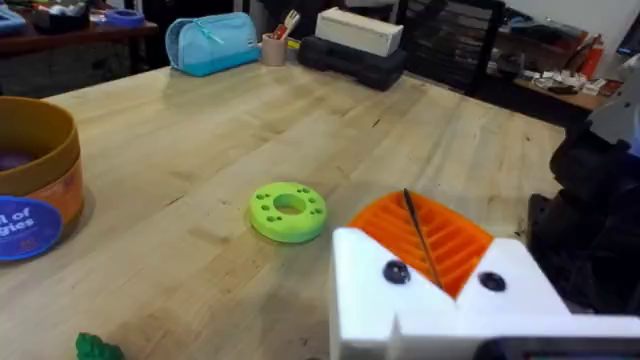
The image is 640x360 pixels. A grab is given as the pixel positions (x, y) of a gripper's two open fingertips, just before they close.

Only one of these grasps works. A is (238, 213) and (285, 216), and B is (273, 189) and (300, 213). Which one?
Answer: A

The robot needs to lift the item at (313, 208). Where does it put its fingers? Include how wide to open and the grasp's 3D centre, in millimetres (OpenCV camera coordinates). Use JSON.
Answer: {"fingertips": [[232, 219], [294, 213]], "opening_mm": 73, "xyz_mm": [-61, 37, 419]}

